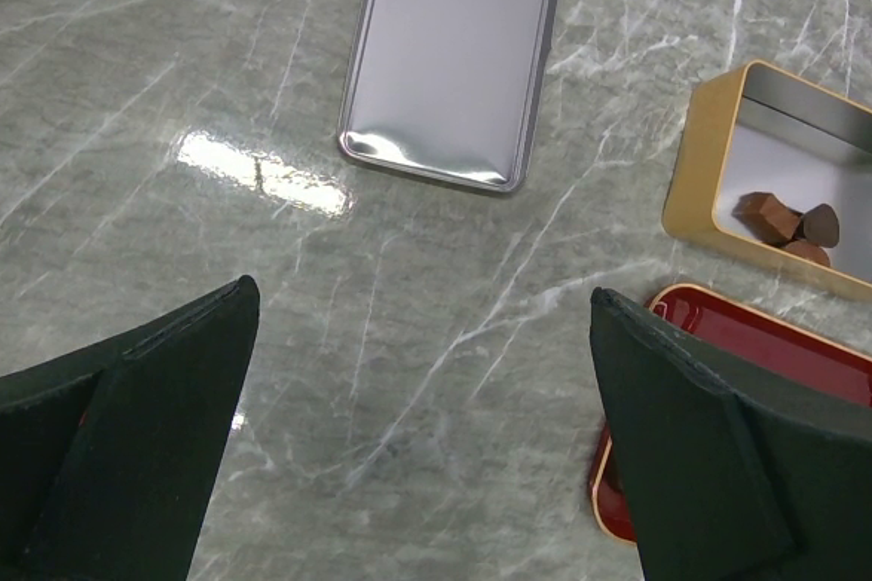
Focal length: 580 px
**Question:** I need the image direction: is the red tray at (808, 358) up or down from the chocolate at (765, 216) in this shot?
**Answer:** Down.

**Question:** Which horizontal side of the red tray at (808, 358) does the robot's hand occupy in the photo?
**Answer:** Left.

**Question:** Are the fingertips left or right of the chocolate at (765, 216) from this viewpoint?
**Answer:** Left.

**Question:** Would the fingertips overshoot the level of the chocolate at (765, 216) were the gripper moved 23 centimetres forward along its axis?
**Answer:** Yep.

